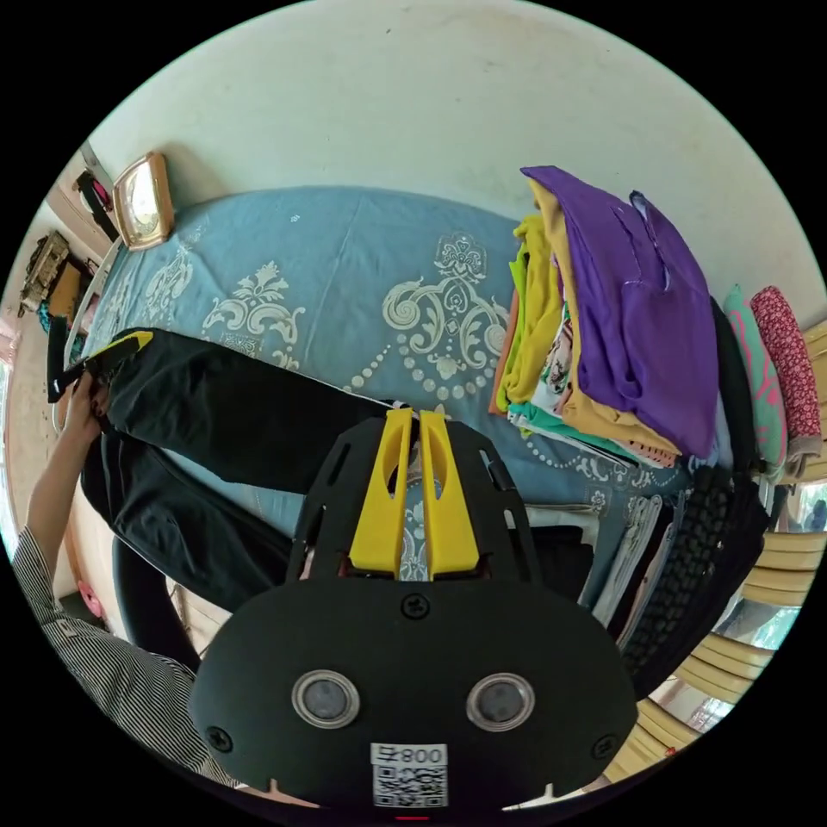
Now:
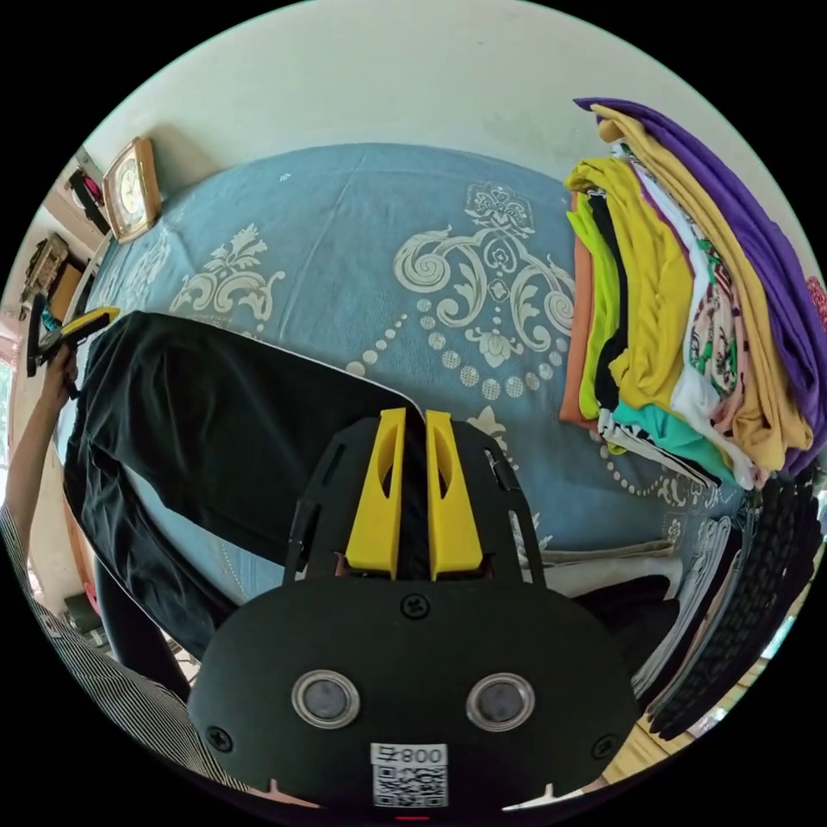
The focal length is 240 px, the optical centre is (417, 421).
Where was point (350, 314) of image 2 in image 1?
[353, 344]
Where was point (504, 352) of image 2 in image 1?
[452, 370]
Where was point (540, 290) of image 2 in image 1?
[482, 324]
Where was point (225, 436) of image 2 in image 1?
[265, 423]
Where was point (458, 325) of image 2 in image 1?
[423, 352]
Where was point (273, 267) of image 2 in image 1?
[295, 302]
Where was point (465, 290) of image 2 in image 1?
[429, 327]
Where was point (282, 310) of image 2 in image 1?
[306, 337]
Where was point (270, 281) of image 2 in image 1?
[293, 314]
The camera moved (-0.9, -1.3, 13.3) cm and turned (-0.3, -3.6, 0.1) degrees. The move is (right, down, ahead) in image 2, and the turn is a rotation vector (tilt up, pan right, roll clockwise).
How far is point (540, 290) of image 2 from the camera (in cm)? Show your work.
Match in image 1: (482, 324)
Lens distortion: too large to triangulate
Depth ~ 22.5 cm
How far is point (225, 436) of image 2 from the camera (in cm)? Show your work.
Match in image 1: (265, 423)
Lens distortion: too large to triangulate
Depth ~ 20.3 cm
